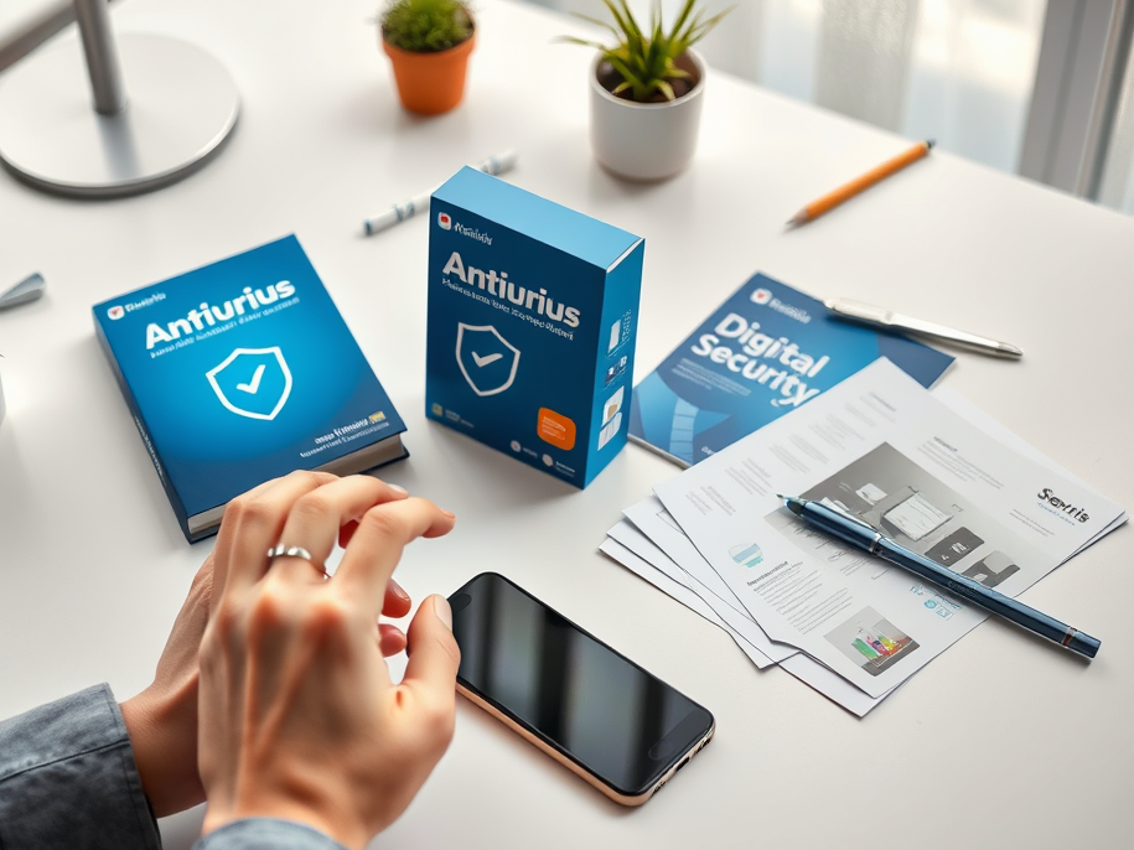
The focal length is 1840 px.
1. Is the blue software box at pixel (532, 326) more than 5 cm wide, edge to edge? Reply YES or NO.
YES
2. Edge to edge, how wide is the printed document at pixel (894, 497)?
16.3 cm
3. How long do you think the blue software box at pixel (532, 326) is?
It's 15.6 cm long.
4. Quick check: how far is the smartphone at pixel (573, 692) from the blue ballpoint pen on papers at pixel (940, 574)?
roughly 18.9 cm
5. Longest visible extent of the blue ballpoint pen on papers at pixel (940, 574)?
Somewhere around 17.1 cm.
